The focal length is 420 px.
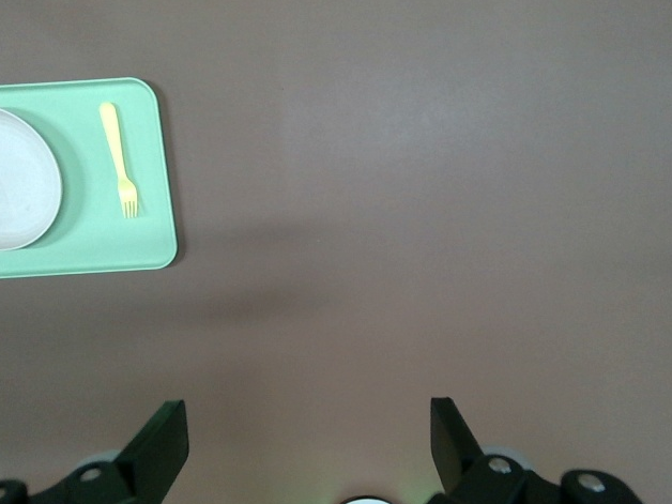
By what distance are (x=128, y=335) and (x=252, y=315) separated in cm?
19.5

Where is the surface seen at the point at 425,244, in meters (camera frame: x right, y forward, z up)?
(0.130, 0.603, 0.011)

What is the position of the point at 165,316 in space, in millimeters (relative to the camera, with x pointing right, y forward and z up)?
(-259, 627, -98)

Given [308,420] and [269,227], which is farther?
[308,420]

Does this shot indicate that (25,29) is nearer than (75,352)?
Yes

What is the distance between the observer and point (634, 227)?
59.5 centimetres

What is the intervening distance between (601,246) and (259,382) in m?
0.554

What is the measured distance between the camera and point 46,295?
0.622 m

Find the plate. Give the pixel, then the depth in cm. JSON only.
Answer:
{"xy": [18, 178], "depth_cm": 58.3}

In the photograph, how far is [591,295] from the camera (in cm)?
61.6

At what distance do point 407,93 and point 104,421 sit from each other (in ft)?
2.253

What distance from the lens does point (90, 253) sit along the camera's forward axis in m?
0.607

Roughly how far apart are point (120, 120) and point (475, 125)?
0.491 m

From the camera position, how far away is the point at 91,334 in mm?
634

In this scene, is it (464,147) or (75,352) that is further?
(75,352)

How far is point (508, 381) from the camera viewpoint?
64.4cm

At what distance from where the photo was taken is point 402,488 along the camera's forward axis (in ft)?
2.245

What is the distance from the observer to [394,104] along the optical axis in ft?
1.852
